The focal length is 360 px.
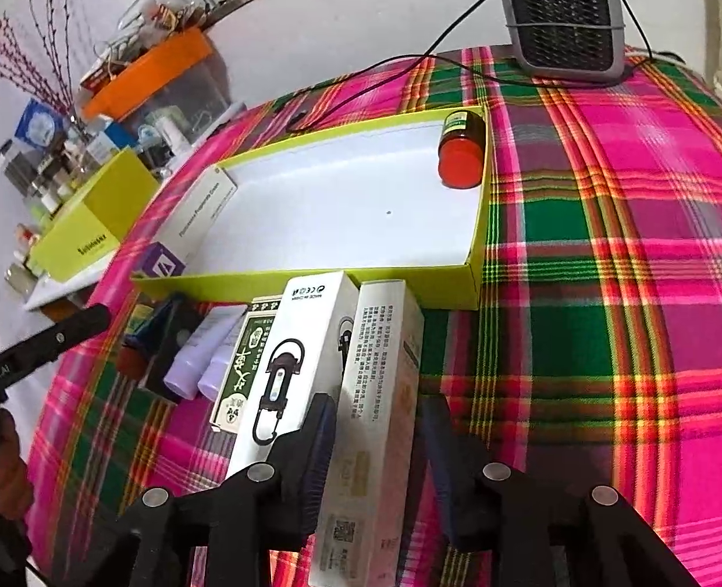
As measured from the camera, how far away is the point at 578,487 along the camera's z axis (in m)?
0.10

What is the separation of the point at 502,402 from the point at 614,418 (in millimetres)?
49

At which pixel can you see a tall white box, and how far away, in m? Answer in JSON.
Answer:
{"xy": [377, 394], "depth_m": 0.124}

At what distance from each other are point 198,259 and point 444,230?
0.701 feet

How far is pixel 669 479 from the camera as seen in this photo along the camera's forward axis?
0.09 metres

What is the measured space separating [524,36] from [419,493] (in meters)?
0.38

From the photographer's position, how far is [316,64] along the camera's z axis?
24.78 inches

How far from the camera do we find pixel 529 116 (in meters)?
0.25

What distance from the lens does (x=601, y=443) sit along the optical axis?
0.11 m

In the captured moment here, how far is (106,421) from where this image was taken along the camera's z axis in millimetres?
232

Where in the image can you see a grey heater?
(566,20)

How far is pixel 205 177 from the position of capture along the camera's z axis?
31.6 cm

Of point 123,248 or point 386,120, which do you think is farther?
point 123,248

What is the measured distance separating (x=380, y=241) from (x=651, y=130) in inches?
9.44

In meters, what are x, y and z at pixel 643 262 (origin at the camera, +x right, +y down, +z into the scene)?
(0.143, -0.018, 0.141)

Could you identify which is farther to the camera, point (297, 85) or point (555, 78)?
point (297, 85)

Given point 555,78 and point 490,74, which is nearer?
point 555,78

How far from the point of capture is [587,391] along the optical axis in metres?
0.12

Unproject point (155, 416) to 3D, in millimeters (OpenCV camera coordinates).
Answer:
(-145, 83, 210)
